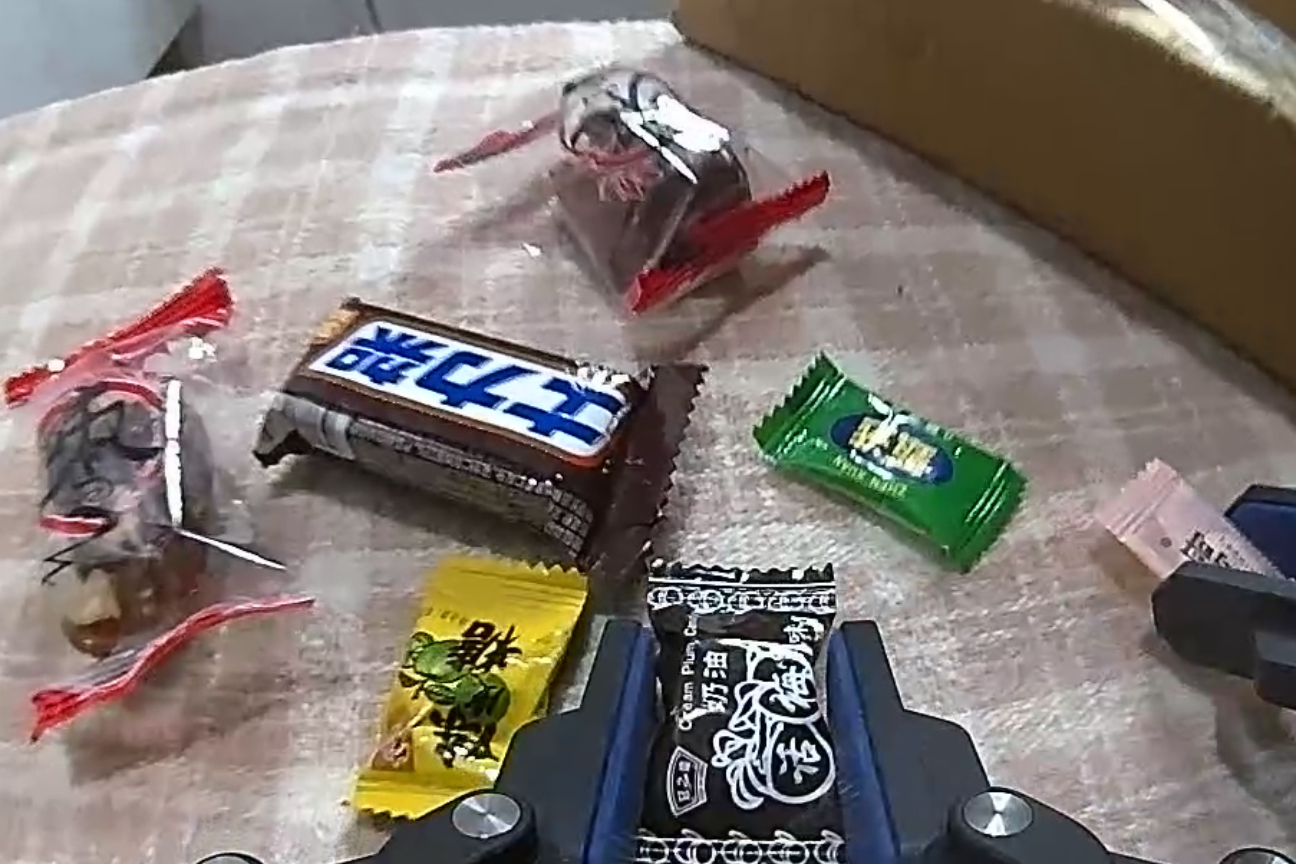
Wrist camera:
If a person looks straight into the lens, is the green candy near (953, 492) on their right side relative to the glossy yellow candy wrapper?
No.
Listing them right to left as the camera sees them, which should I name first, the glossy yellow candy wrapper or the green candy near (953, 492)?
The green candy.
